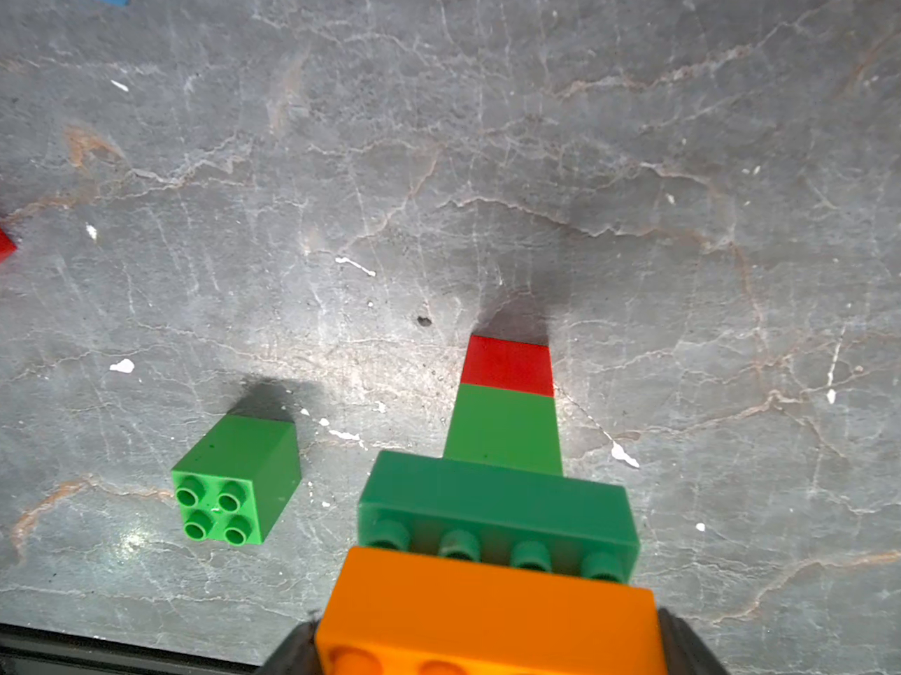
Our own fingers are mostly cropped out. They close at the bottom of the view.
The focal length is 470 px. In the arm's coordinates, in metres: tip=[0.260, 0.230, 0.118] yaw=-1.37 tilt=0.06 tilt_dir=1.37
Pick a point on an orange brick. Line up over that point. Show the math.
Orange brick: pixel (511, 662)
Spot straight below the gripper: (493, 645)
Offset right in the image ≈ 0.003 m
Offset up in the image ≈ 0.010 m (measured parallel to the ground, though from here the point appears below the landing spot)
Image right, in the arm's axes = (cos(yaw), sin(yaw)) = (cos(-1.37), sin(-1.37)) = (0.199, -0.980)
Image up, in the arm's axes = (-sin(yaw), cos(yaw)) = (0.980, 0.199)
Move = offset right * image right + offset up * image up = 0.003 * (0.199, -0.980) + 0.010 * (0.980, 0.199) = (0.010, -0.001) m
New position = tip + move = (0.260, 0.230) + (0.010, -0.001) = (0.270, 0.229) m
Length of the move = sqrt(0.010^2 + (-0.001)^2) = 0.010 m
Lined up to begin with (within 0.02 m)? 0.010 < 0.02, so yes
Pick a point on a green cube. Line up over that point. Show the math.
Green cube: pixel (236, 478)
Spot straight below the gripper: (493, 645)
Offset right in the image ≈ -0.102 m
Offset up in the image ≈ -0.022 m (measured parallel to the ground, though from here the point appears above the landing spot)
Image right, in the arm's axes = (cos(yaw), sin(yaw)) = (cos(-1.37), sin(-1.37)) = (0.199, -0.980)
Image up, in the arm's axes = (-sin(yaw), cos(yaw)) = (0.980, 0.199)
Move = offset right * image right + offset up * image up = -0.102 * (0.199, -0.980) + (-0.022) * (0.980, 0.199) = (-0.042, 0.096) m
New position = tip + move = (0.260, 0.230) + (-0.042, 0.096) = (0.218, 0.326) m
Length of the move = sqrt((-0.042)^2 + 0.096^2) = 0.105 m
Lined up to begin with (within 0.02 m)? 0.105 >= 0.02, so no
